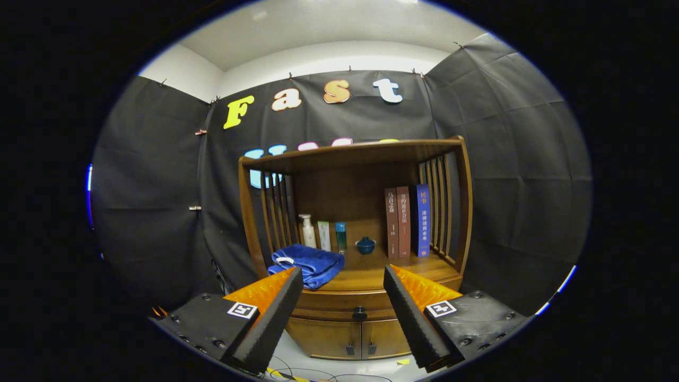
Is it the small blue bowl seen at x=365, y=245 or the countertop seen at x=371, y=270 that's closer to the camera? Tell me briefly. the countertop
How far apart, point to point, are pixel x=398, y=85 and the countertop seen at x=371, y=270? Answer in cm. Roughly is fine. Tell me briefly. ~142 cm
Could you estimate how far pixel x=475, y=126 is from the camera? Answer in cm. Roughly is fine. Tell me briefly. Looks like 69 cm.
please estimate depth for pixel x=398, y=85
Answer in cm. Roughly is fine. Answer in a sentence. The camera is 102 cm from pixel x=398, y=85.
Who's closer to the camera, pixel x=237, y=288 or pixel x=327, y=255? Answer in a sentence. The nearer one is pixel x=327, y=255.
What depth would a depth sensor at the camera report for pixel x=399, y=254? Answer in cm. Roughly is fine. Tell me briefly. 53 cm from the camera.
